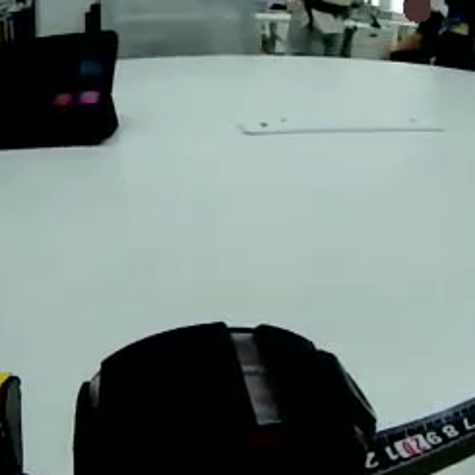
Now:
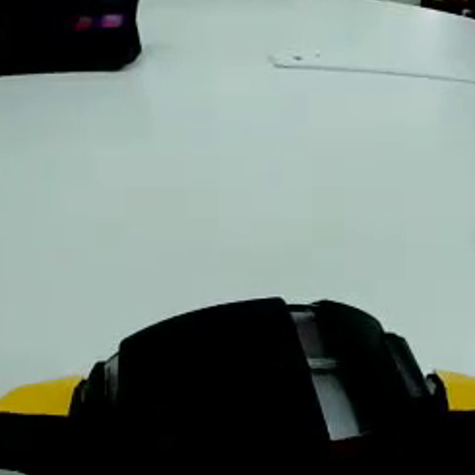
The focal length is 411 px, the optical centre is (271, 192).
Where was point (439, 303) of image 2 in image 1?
[403, 340]
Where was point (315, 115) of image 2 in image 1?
[282, 177]
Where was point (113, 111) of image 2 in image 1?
[93, 184]
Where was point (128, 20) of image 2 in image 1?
[105, 96]
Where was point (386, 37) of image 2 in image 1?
[353, 95]
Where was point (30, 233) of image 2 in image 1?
[20, 297]
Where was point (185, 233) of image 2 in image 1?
[162, 293]
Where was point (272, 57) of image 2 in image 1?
[242, 124]
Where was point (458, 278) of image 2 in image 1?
[422, 316]
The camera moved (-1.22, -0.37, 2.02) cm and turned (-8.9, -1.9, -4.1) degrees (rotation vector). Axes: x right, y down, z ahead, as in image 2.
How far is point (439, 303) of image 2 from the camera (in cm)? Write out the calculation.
Match in image 1: (403, 340)
Lens distortion: too large to triangulate
Depth ≈ 19.5 cm
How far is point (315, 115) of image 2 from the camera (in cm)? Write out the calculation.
Match in image 1: (282, 177)
Lens distortion: small
Corrected for the turn = (282, 177) rotated by (8.9, 1.9, 4.1) degrees = (299, 114)
Disparity in x = 299 − 315 = -16 px
Pixels from centre = 299 − 271 = 28 px
Depth = (focal length × move right − pixels from centre × move ahead) / disparity = (411 × (-1.22) − 28 × 2.02) / (-16) = (-501.42 − 56.56) / (-16) = -557.98 / (-16) = 34.9 cm
